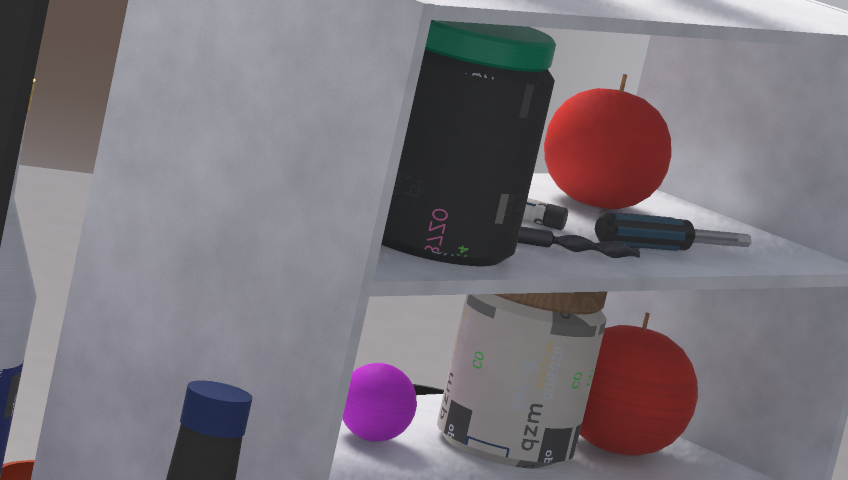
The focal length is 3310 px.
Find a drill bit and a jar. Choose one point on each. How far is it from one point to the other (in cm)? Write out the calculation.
Drill bit: at (574, 243), depth ≈ 173.6 cm
Jar: at (471, 143), depth ≈ 162.3 cm
Gap across the image ≈ 7.4 cm
Depth gap = 173.6 - 162.3 = 11.3 cm
Straight-line distance = sqrt(gap across the image^2 + depth gap^2) = sqrt(7.4^2 + 11.3^2) = 13.5 cm
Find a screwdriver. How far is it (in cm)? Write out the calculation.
Location: (661, 232)
Opposite edges: (671, 250), (674, 218)
Size in the image = sqrt((674 - 671)^2 + (250 - 218)^2) = 32 px
Physical size ≈ 1.7 cm
Depth = focal length * physical size / size in the image = 3310 * 1.7 / 32 = 175.8 cm
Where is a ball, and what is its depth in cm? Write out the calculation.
Location: (379, 402)
Opposite edges: (373, 440), (390, 365)
Size in the image = sqrt((390 - 373)^2 + (440 - 365)^2) = 77 px
Physical size ≈ 4.2 cm
Depth = focal length * physical size / size in the image = 3310 * 4.2 / 77 = 180.5 cm
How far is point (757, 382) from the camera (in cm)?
192.3
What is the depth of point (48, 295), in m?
5.665
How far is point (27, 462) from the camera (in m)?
2.016
